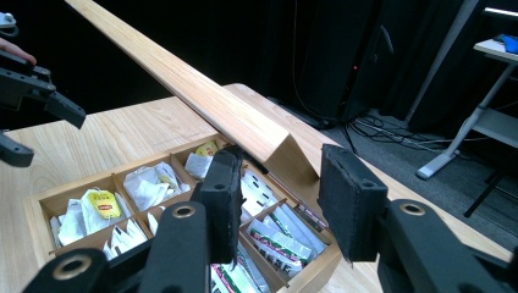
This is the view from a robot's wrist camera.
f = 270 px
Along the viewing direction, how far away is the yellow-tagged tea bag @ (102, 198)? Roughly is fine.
27 centimetres

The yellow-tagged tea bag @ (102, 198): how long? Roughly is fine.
4 centimetres

